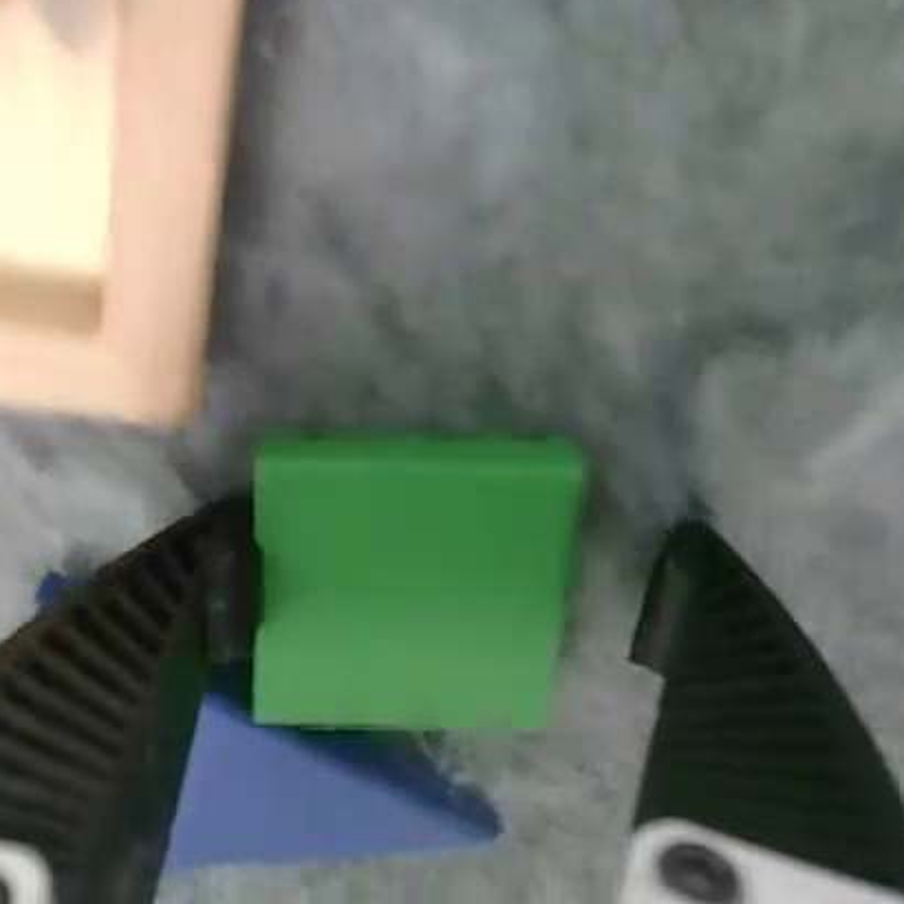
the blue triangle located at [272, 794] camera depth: 13.3 centimeters
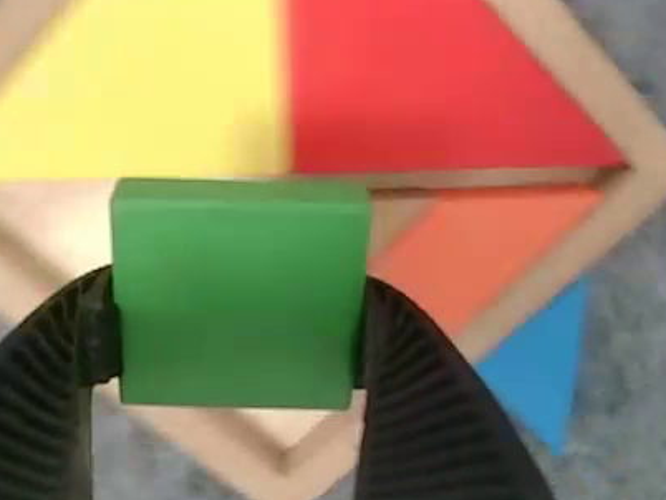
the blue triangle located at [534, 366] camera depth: 17.2 centimeters
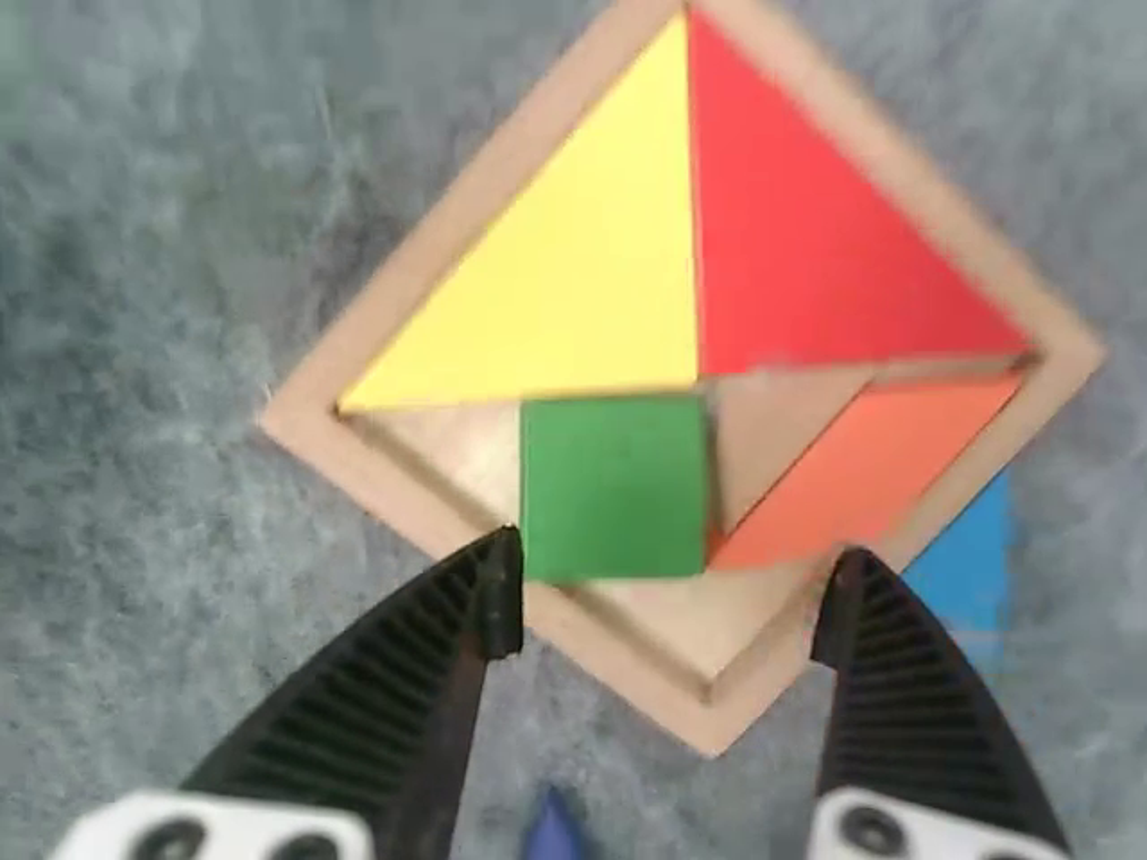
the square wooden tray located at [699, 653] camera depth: 17.9 centimeters
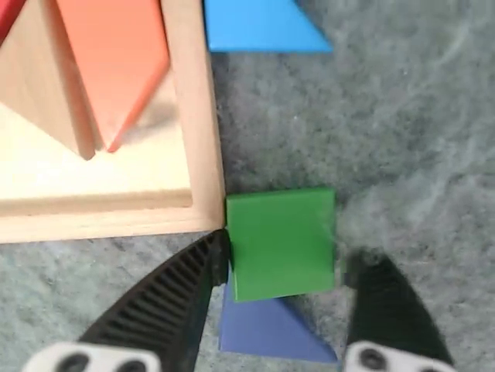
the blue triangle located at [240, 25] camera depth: 9.6 centimeters
